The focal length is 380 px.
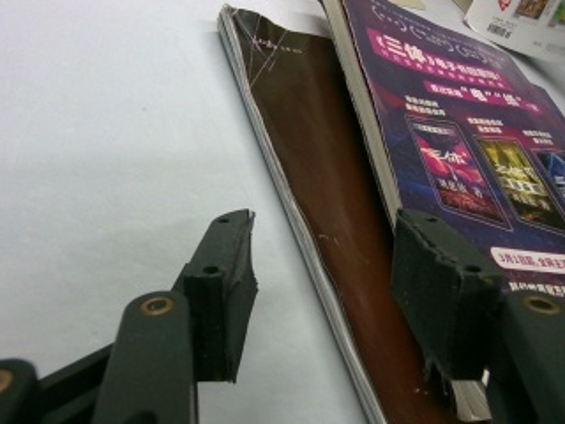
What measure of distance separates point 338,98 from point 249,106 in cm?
5.7

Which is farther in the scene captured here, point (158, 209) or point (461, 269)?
point (158, 209)

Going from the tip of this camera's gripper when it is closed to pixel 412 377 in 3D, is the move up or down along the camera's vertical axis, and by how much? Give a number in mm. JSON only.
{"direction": "down", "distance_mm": 49}

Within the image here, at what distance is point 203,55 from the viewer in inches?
7.86

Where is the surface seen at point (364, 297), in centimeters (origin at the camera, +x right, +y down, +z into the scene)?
(3.1, 3.2, 14.3)

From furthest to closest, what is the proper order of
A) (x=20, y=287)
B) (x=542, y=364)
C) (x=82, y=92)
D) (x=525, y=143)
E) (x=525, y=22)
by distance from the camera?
1. (x=525, y=22)
2. (x=525, y=143)
3. (x=82, y=92)
4. (x=20, y=287)
5. (x=542, y=364)

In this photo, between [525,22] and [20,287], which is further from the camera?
[525,22]

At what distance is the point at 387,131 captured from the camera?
0.576 feet

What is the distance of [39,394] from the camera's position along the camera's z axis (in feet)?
0.182

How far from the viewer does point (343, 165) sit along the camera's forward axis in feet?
0.596

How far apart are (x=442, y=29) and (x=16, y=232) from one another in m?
0.301

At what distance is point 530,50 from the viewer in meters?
0.366

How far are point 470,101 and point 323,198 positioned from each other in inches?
5.32

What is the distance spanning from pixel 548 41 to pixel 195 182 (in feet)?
1.261

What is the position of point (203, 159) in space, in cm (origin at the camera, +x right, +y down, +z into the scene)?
(-3.3, -2.2, 16.1)

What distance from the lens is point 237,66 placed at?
0.636ft

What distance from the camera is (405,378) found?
0.129m

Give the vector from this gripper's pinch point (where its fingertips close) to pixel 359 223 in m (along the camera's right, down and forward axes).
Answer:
(0.020, -0.003, 0.051)

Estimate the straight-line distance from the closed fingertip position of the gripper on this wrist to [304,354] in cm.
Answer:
4.3

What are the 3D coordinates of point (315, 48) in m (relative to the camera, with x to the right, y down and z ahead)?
(0.020, -0.099, 0.232)

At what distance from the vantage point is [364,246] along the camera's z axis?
0.158 m

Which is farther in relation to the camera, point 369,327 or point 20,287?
point 369,327

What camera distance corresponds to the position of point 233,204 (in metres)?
0.154

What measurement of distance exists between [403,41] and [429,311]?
0.700 ft

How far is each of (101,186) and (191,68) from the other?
84mm

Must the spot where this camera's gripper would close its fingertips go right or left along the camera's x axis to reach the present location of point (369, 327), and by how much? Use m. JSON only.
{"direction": "right", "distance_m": 0.019}

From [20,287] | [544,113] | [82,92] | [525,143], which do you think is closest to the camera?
[20,287]
